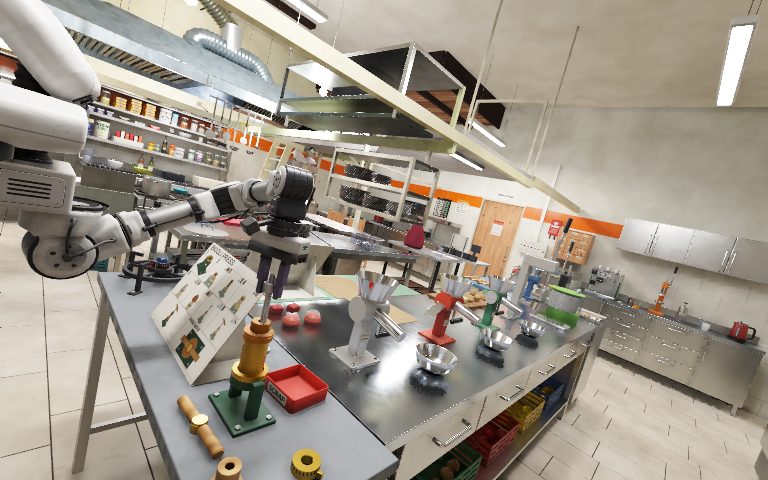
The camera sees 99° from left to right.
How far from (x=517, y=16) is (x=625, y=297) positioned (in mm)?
4411

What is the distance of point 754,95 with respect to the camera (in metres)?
4.249

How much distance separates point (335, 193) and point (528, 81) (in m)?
5.046

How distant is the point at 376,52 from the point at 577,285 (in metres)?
5.125

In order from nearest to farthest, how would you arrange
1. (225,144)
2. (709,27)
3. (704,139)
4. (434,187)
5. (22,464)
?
(22,464) → (434,187) → (709,27) → (704,139) → (225,144)

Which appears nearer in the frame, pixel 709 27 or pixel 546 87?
pixel 709 27

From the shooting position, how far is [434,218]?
23.725ft

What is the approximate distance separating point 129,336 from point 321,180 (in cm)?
754.9

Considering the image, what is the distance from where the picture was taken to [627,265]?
17.316ft

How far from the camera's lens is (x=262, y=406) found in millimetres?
793

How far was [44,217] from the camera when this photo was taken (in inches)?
24.74

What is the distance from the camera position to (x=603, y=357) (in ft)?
16.537

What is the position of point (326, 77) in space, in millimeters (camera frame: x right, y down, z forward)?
(-569, -1607, 3272)

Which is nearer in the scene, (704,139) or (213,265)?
(213,265)

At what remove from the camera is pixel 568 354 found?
2.211 meters

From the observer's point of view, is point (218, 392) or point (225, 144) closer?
point (218, 392)

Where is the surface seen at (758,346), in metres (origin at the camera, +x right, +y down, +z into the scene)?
(4.689, 1.333, 4.142)

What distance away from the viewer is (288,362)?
1028mm

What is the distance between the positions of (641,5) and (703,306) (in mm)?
4041

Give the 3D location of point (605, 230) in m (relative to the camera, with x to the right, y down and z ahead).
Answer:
(3.694, -0.158, 5.518)

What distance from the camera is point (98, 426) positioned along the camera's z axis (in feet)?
4.649

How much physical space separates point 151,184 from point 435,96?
15.861 ft

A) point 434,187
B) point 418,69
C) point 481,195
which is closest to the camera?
point 418,69
